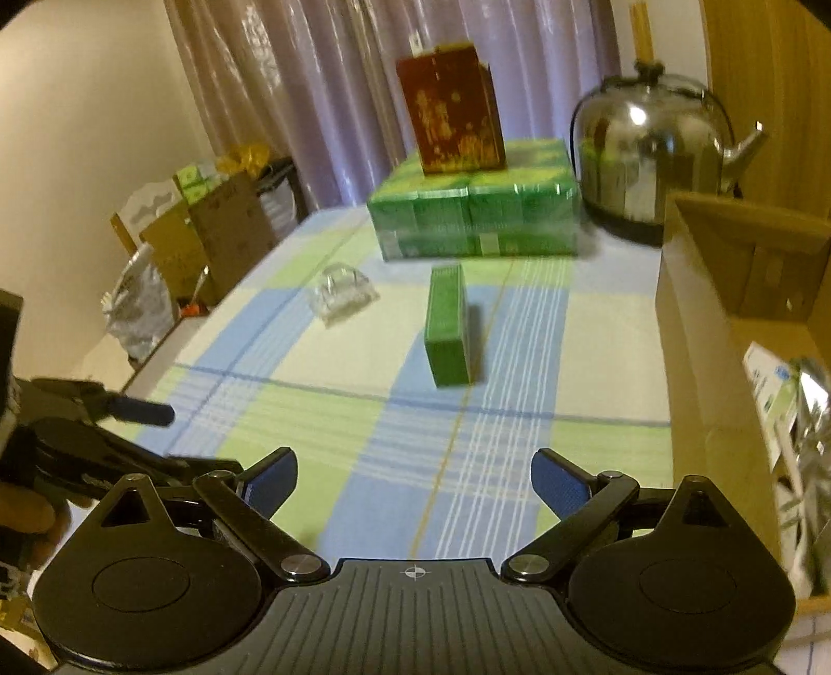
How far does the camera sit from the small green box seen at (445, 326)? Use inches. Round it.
12in
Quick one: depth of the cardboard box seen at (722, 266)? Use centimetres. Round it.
28cm
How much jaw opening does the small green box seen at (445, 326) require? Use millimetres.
35mm
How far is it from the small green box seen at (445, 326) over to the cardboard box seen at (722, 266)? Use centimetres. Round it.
28cm
